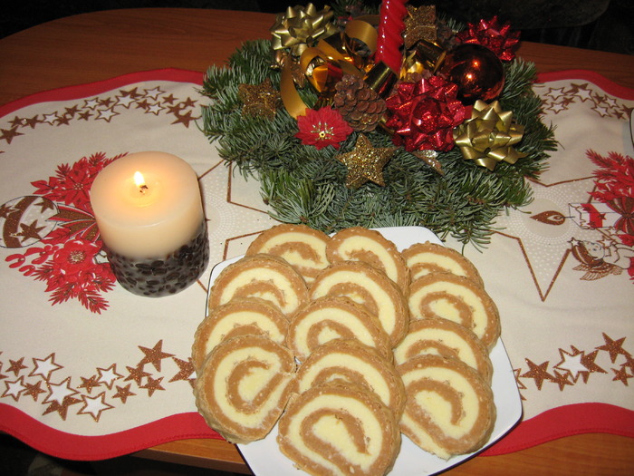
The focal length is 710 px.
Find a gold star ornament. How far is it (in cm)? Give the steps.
Position in the image: (365, 162)
Endpoints: (346, 180), (395, 147)
Apparent span = √((395 - 346)² + (180 - 147)²) = 59 px
Physical span ≈ 4.5 cm
Depth = focal length × physical span / apparent span = 710 × 4.5 / 59 = 54.2 cm
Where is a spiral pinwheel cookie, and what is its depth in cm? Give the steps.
Position in the image: (244, 387)
Endpoints: (220, 433), (269, 339)
Apparent span = √((269 - 220)² + (433 - 339)²) = 106 px
Physical span ≈ 6.8 cm
Depth = focal length × physical span / apparent span = 710 × 6.8 / 106 = 45.5 cm
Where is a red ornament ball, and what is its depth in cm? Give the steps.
Position in the image: (474, 72)
Endpoints: (447, 53), (501, 92)
Apparent span = √((501 - 447)² + (92 - 53)²) = 67 px
Physical span ≈ 5.1 cm
Depth = focal length × physical span / apparent span = 710 × 5.1 / 67 = 54.0 cm
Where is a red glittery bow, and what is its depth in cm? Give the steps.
Position in the image: (425, 114)
Endpoints: (392, 138), (456, 92)
Apparent span = √((456 - 392)² + (138 - 92)²) = 79 px
Physical span ≈ 5.9 cm
Depth = focal length × physical span / apparent span = 710 × 5.9 / 79 = 53.0 cm
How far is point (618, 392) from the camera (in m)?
0.494
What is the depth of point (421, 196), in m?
0.552
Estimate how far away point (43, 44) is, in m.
0.719
